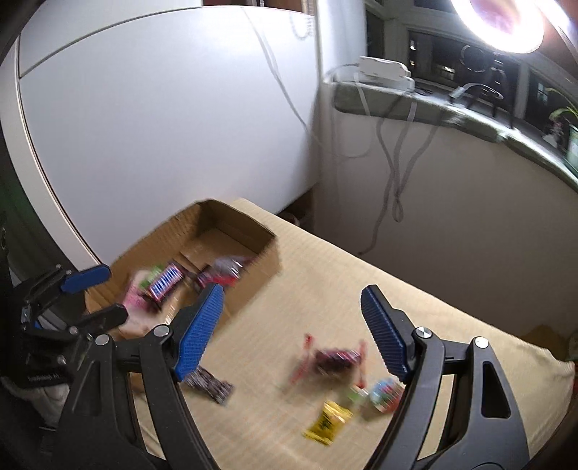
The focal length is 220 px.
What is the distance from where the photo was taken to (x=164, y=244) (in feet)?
1.022

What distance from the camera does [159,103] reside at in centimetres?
25.8

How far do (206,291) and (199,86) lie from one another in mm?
346

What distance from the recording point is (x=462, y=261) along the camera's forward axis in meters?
0.469

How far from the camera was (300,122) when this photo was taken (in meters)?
0.520

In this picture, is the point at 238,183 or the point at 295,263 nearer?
the point at 295,263

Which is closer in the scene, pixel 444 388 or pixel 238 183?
pixel 444 388

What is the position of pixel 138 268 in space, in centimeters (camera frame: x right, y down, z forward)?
(-23.2, 6.2, 28.2)

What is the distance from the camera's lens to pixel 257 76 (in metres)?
0.367

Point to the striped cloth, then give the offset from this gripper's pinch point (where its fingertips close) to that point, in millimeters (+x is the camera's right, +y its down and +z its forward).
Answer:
[325,275], offset (47, 27, 165)

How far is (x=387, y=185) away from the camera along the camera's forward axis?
1.784 ft

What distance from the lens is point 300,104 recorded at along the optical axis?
1.614 feet

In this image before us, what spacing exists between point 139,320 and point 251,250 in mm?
193

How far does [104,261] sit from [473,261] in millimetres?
826

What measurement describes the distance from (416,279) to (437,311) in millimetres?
443

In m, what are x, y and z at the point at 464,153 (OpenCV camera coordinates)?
(0.375, -0.161, 0.347)

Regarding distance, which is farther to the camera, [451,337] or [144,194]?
[144,194]

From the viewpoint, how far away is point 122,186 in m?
0.269
